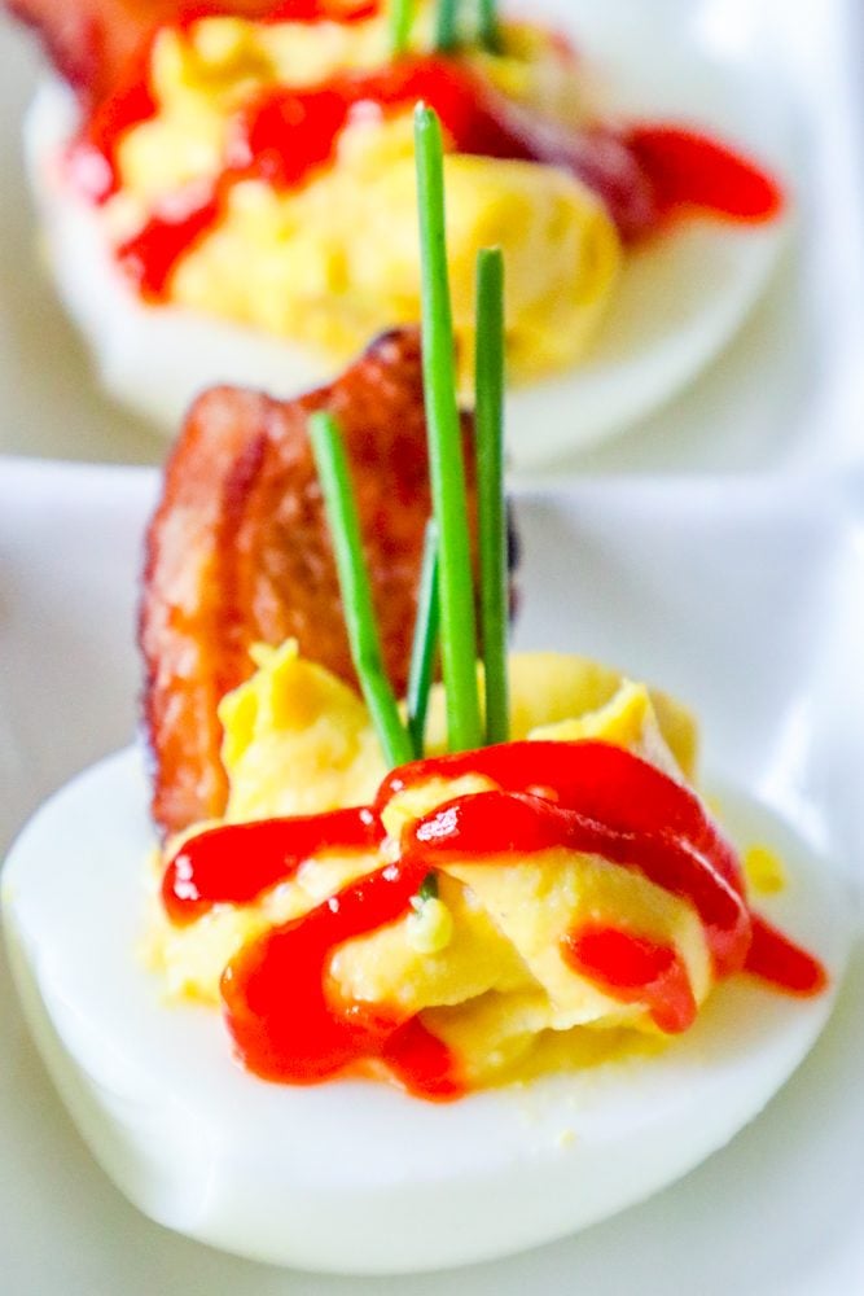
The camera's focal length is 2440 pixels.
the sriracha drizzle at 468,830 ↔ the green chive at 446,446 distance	0.9 in
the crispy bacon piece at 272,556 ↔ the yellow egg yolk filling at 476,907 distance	1.6 in
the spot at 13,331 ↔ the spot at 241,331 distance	1.1 in
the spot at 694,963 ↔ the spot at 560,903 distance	0.4 in
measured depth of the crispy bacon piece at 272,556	6.6 in
